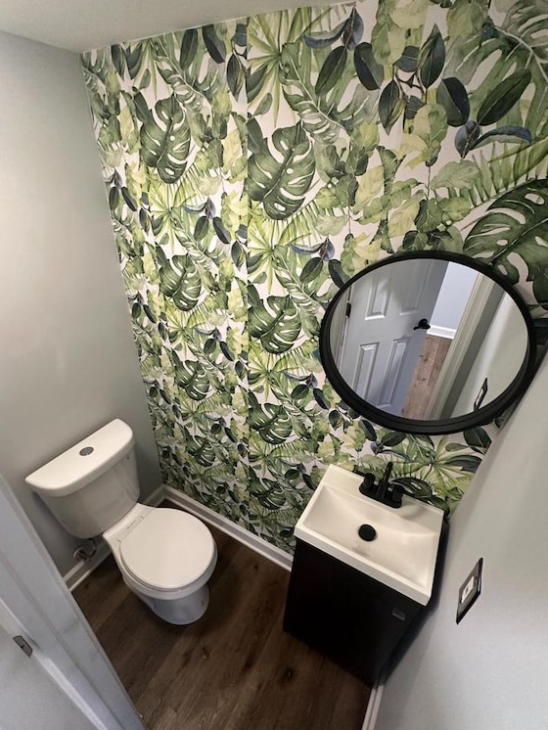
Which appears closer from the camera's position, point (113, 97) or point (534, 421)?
point (534, 421)

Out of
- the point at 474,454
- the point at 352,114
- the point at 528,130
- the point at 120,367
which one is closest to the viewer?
the point at 528,130

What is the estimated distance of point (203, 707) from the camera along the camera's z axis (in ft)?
4.14

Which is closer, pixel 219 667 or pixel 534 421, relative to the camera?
pixel 534 421

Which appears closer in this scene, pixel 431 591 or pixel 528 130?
pixel 528 130

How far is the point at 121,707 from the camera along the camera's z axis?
0.94 m

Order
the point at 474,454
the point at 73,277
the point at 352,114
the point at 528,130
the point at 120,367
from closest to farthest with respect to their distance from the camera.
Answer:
the point at 528,130, the point at 352,114, the point at 474,454, the point at 73,277, the point at 120,367

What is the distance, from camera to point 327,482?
4.26ft

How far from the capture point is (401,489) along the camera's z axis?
1223 millimetres

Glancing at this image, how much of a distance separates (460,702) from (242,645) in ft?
3.84

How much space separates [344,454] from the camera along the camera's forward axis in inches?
51.6

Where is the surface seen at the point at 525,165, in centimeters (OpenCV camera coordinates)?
(53, -42, 76)

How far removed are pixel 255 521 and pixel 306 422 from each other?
80cm

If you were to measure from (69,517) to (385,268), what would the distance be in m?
1.58

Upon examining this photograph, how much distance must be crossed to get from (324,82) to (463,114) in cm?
33

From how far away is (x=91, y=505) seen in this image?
4.58ft

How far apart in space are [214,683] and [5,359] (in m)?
1.56

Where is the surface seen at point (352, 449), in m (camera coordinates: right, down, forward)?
(0.30, 0.33, 1.28)

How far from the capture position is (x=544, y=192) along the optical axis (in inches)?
29.9

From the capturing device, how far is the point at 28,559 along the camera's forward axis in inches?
21.8

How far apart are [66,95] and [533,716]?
1.86 metres

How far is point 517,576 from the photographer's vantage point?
1.86 feet

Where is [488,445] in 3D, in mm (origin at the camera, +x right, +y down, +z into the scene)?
(650, 249, 1025)
